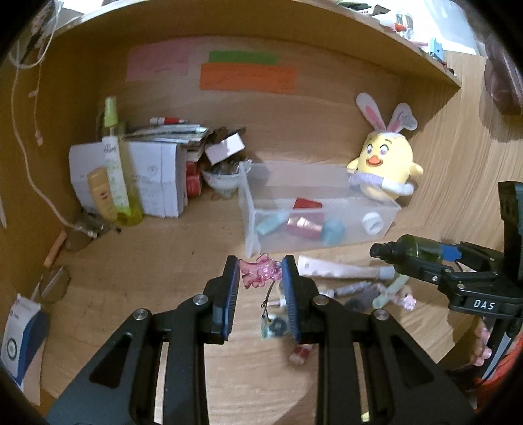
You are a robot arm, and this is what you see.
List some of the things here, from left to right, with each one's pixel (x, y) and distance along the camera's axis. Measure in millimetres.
- tan lotion bottle: [98, 185], 250 mm
- yellow spray bottle: [117, 164], 242 mm
- red white small tube: [154, 120], 364 mm
- white bowl: [226, 185], 387 mm
- orange sticky note: [278, 79], 376 mm
- clear plastic bin: [285, 207], 392 mm
- white squeeze tube: [307, 266], 254 mm
- white tape roll: [373, 223], 292 mm
- yellow chick plush toy: [383, 166], 387 mm

